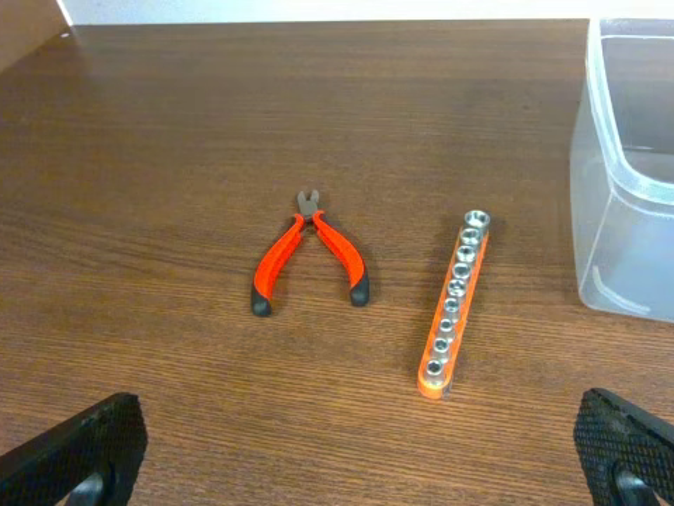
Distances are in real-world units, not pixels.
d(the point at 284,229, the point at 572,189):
8.1 inches
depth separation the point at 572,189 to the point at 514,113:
3.3 inches
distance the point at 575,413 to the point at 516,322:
2.2 inches
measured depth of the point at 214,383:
9.9 inches
